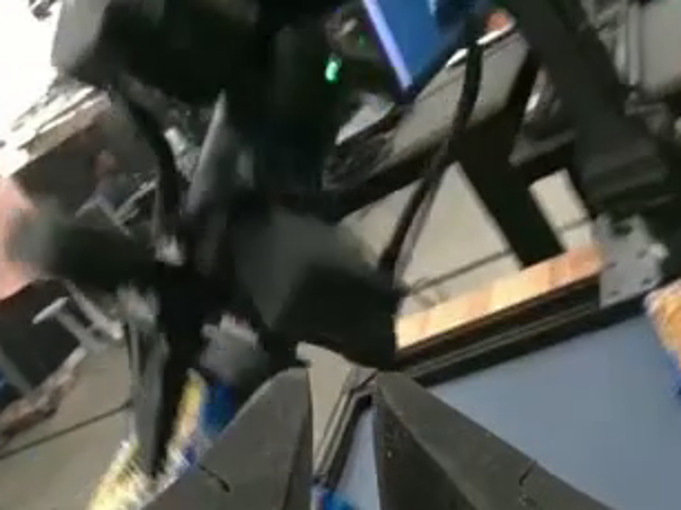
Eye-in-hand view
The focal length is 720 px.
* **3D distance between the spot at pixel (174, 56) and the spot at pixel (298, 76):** 5 cm
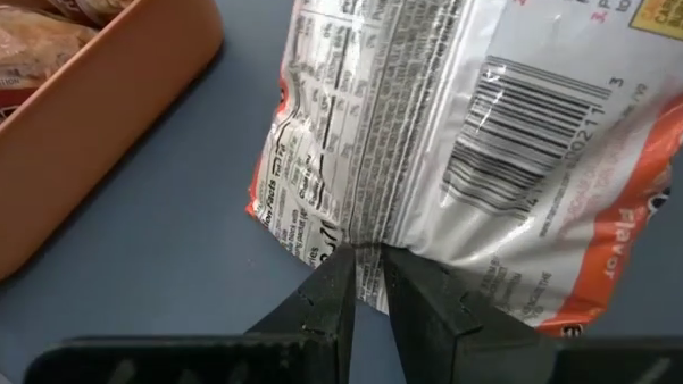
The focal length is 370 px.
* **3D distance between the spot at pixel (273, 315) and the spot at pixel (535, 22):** 7 cm
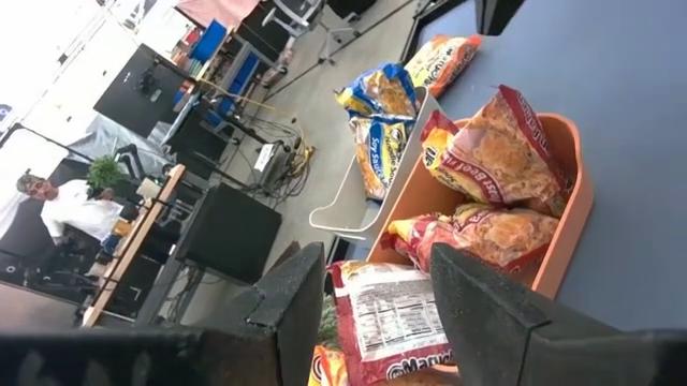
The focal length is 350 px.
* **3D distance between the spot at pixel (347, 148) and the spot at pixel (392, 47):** 100 cm
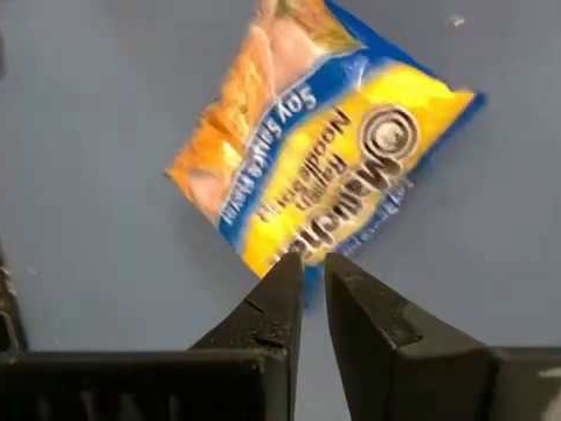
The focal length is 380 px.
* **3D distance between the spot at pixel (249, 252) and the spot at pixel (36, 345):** 26 cm
